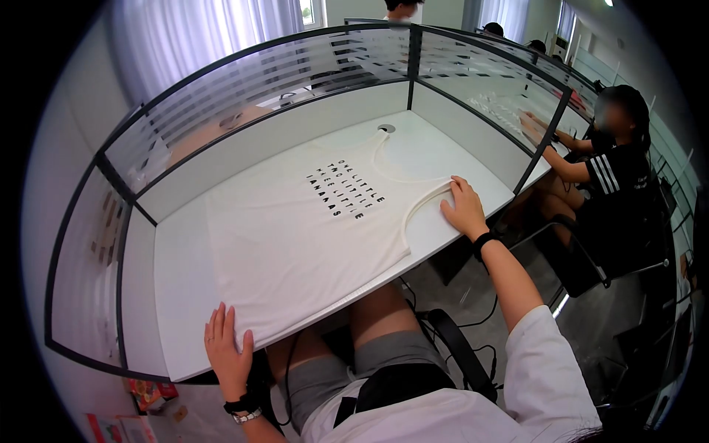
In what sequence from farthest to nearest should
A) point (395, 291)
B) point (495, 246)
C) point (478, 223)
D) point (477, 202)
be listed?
point (395, 291) > point (477, 202) > point (478, 223) > point (495, 246)

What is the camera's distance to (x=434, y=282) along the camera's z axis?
1209mm

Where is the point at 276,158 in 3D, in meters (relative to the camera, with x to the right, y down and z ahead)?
(-0.268, -0.231, 0.601)

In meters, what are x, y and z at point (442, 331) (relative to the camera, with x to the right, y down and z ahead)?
(0.167, 0.208, 0.452)

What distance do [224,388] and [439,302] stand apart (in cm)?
115.1

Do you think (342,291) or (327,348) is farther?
(327,348)

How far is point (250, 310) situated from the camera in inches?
15.07

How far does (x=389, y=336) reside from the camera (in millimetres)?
508

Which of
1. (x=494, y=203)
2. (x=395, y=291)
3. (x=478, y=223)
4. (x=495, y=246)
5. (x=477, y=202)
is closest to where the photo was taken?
(x=495, y=246)

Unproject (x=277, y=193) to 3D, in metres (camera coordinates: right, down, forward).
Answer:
(-0.223, -0.108, 0.527)

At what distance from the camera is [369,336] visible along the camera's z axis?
1.719ft

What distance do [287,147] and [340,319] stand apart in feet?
1.871

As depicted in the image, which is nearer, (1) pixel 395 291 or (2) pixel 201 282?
(2) pixel 201 282

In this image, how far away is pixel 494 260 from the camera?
0.349 meters

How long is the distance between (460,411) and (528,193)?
37.89 inches

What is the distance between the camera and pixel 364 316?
601 millimetres

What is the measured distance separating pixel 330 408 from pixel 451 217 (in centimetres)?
49.5

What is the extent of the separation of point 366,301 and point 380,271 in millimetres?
222

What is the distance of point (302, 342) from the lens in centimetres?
53.0

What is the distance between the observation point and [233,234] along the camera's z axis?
0.463 metres

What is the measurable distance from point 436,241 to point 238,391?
487 mm

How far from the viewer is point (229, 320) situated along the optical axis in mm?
358

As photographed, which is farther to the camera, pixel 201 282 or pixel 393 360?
pixel 393 360
